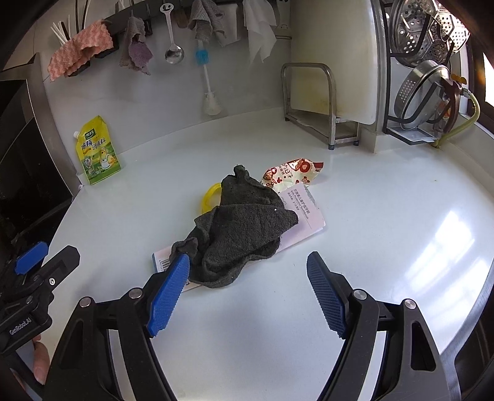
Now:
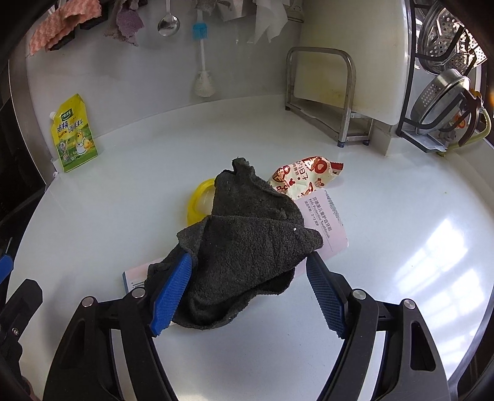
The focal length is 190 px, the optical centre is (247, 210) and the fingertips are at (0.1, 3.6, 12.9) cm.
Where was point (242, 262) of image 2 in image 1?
[239, 233]
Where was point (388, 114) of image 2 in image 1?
[364, 115]
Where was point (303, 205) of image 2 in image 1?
[286, 195]
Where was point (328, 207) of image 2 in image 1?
[306, 196]
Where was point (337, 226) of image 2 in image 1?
[313, 209]
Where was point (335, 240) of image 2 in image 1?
[313, 220]
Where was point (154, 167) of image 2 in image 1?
[172, 176]
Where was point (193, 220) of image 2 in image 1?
[206, 210]
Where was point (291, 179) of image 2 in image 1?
[278, 178]
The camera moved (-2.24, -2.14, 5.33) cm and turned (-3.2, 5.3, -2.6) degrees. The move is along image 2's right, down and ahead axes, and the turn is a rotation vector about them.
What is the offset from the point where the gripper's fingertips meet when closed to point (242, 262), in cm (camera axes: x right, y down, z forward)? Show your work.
Match in image 1: (239, 233)
Lens distortion: small
With the camera's turn undone = (239, 233) rotated by (3.2, -5.3, 2.6) degrees = (221, 222)
Shift in y = 222 - 262 = -40 px
Pixels from centre = 222 - 210 = 12 px
Depth = (focal length · move down - pixels from centre · move ahead) / shift = (190 · (-2.14) - 12 · 5.33) / (-40) = (-406.6 - 63.96) / (-40) = -470.56 / (-40) = 11.8 cm
Right of the camera = (x - centre x) · depth / focal length = (242 - 247) · 11.8 / 190 = -0.3 cm
Down from the camera = (y - centre y) · depth / focal length = (262 - 210) · 11.8 / 190 = 3.2 cm
From the fingertips = (right, down, depth) - fingertips = (-0.3, 3.2, 11.8) - (0.1, 3.6, 12.9) = (-0.4, -0.4, -1.1) cm
Between the fingers? yes
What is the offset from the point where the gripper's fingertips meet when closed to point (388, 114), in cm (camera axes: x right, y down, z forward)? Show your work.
Match in image 1: (364, 115)
Lens distortion: too large to triangulate
Depth by eye ≈ 17.8 cm
Right of the camera ≈ 18.9 cm
Down from the camera ≈ -12.9 cm
From the fingertips = (right, down, depth) - fingertips = (18.9, -12.9, 17.8) - (0.1, 3.6, 12.9) = (18.8, -16.5, 4.9) cm
Between the fingers? no
